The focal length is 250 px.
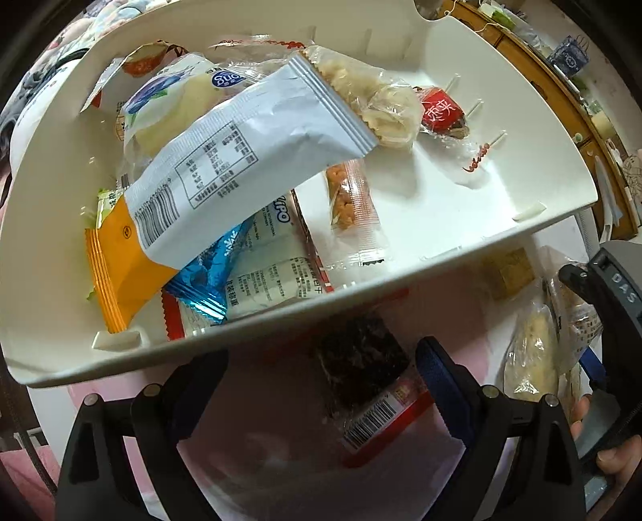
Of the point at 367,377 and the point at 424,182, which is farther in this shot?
the point at 424,182

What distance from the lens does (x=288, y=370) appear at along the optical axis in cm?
10.1

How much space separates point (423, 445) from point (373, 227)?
0.392 ft

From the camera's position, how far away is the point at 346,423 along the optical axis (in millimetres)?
99

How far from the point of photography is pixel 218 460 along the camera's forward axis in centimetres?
8.6

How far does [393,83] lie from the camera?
97mm

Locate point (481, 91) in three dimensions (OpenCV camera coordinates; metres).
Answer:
(0.132, -0.148, 0.127)

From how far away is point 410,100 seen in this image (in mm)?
99

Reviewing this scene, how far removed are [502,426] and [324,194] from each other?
4.63 inches

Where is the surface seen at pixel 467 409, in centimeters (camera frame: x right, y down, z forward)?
(4.9, 4.5, 6.2)

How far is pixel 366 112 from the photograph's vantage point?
98mm

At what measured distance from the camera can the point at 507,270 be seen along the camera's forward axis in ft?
0.38

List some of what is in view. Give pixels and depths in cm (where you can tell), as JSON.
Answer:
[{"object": "dark snack packet", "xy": [361, 373], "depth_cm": 10.3}, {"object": "small brown-yellow packet", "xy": [508, 273], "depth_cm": 11.6}, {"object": "white-and-orange packet", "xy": [241, 168]}, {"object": "white tray", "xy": [281, 333]}]

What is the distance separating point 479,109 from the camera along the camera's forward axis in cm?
13.9

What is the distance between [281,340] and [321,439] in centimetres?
5.1

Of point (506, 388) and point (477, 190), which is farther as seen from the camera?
point (477, 190)

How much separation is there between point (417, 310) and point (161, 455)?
0.12 metres

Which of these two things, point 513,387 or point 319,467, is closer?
point 319,467
